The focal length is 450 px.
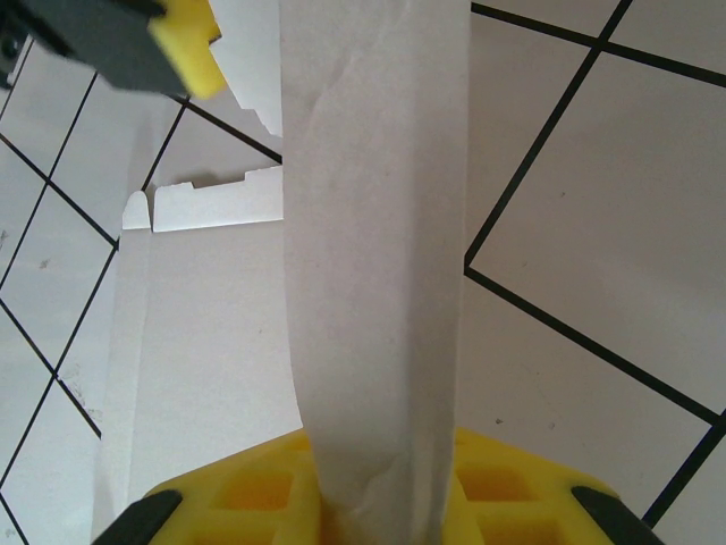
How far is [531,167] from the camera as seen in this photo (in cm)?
17.7

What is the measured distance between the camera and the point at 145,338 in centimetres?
26.4

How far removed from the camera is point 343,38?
61 millimetres

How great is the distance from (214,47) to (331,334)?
8.7 centimetres

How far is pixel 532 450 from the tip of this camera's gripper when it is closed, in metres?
0.100

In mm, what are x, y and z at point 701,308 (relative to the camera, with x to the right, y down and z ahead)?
(113, 10, 148)

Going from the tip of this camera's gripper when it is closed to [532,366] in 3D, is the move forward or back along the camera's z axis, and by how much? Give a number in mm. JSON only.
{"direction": "forward", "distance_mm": 76}

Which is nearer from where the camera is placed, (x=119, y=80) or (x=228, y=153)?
(x=119, y=80)

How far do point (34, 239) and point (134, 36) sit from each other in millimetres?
296

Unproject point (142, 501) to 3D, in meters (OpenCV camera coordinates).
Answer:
(-0.031, 0.032, 0.063)

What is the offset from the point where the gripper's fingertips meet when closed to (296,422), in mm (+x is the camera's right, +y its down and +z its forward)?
(-33, 35, 119)

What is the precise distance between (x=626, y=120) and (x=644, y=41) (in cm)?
3.0

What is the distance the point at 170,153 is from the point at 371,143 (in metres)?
0.249

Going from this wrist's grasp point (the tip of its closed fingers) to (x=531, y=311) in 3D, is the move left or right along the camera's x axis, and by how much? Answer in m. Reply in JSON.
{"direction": "right", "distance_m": 0.063}

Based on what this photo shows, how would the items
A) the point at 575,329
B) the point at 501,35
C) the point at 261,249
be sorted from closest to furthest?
the point at 575,329, the point at 501,35, the point at 261,249

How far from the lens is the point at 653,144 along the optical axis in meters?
0.159

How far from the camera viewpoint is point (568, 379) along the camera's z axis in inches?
6.43

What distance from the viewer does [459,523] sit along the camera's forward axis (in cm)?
5.5

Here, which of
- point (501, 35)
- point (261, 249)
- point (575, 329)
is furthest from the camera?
point (261, 249)

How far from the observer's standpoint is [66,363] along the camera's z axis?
0.969 ft

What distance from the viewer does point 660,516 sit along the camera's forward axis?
147mm

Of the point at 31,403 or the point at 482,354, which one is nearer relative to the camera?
the point at 482,354

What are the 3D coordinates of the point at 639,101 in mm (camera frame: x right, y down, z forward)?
(101, -64, 162)

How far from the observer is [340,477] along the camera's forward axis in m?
0.062

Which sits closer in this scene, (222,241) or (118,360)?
(222,241)

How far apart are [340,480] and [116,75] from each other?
0.127 m

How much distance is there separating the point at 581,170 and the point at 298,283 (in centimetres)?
14.5
